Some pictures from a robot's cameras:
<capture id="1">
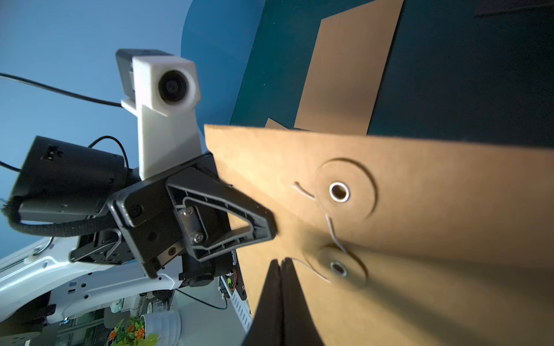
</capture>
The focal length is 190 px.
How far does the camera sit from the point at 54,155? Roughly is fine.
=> 15 cm
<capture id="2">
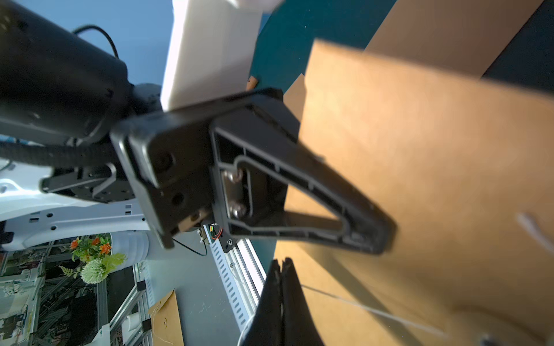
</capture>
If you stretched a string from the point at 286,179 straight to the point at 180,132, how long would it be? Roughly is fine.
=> 5 cm
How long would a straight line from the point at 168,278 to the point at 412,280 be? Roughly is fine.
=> 75 cm
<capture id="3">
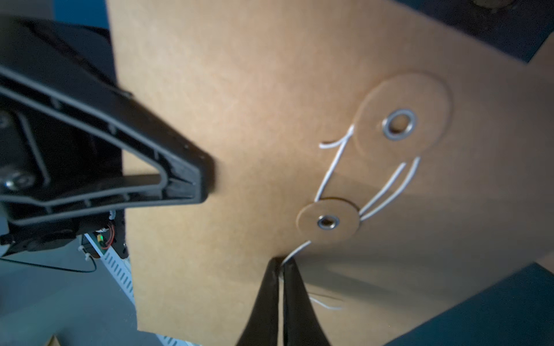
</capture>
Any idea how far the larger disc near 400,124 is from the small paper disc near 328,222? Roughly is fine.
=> 4 cm
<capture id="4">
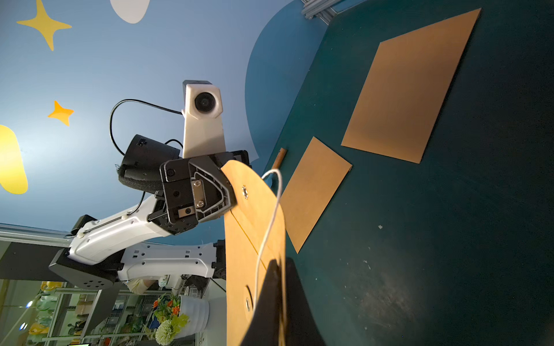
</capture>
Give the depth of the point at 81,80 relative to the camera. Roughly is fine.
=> 55 cm
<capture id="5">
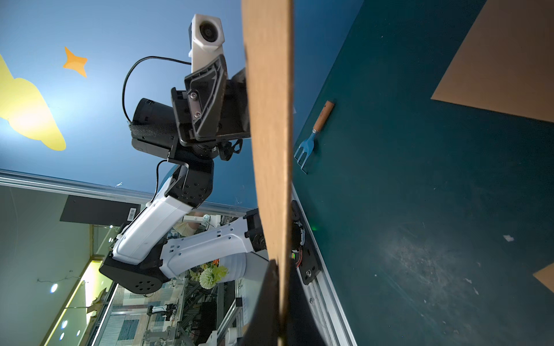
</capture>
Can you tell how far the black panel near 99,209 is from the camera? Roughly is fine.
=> 78 cm
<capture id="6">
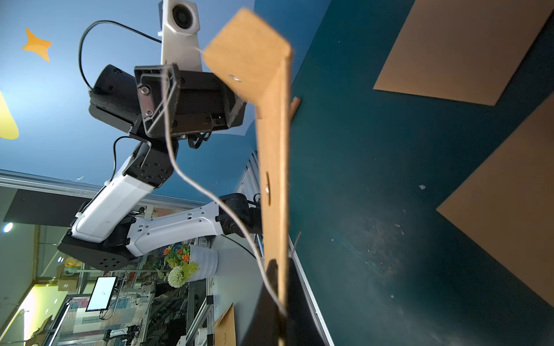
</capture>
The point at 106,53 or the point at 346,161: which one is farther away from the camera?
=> The point at 106,53
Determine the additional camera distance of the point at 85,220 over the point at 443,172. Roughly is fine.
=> 13 cm
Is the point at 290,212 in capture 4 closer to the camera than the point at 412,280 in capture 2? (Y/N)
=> N
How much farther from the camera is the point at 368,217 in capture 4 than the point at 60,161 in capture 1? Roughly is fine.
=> 19 cm
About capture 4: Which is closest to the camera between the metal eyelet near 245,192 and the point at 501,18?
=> The metal eyelet near 245,192
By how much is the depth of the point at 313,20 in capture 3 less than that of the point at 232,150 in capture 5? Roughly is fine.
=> 26 cm
